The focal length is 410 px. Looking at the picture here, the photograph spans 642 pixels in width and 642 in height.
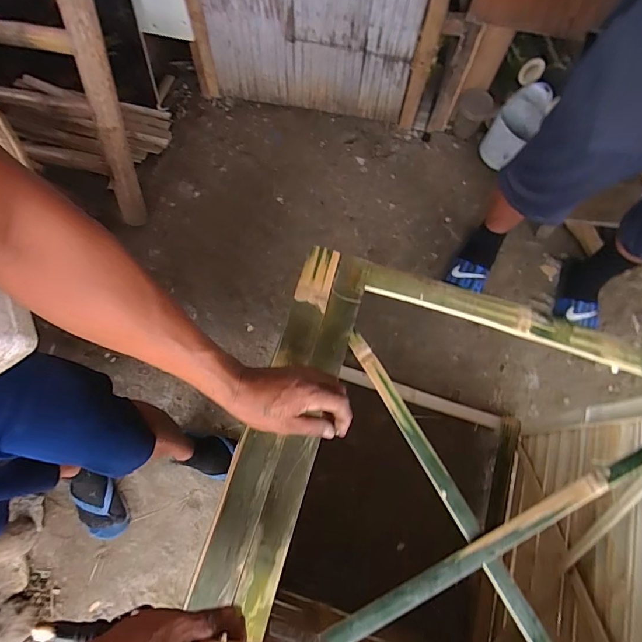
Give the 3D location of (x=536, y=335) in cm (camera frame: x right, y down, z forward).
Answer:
(29.7, 2.1, 56.7)

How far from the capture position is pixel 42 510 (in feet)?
3.510

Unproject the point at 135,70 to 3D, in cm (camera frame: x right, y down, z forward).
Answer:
(-62.5, -84.4, 138.6)

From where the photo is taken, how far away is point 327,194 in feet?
4.677

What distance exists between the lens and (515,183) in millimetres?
1007

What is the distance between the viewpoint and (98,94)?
106.7cm

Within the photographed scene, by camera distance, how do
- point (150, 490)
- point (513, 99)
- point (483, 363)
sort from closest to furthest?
1. point (150, 490)
2. point (483, 363)
3. point (513, 99)

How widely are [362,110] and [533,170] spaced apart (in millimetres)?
780

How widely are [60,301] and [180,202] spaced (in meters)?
1.198

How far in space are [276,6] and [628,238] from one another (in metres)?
1.173

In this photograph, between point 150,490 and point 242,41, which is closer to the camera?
point 150,490

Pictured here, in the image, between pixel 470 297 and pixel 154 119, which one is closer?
pixel 470 297

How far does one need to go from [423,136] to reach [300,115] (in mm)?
461

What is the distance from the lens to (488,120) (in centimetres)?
149.5

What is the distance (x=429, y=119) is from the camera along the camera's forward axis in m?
1.571

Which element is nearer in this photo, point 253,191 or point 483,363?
point 483,363

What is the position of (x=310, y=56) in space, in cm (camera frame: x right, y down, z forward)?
(-3.5, -86.0, 133.9)

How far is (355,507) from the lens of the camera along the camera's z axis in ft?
3.625

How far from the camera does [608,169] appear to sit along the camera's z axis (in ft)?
2.572

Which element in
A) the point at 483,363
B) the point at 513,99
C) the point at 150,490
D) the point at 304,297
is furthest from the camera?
the point at 513,99

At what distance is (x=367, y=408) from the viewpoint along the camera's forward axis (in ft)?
3.793

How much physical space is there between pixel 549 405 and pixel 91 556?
131.9cm

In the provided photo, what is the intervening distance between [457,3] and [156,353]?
4.589 feet
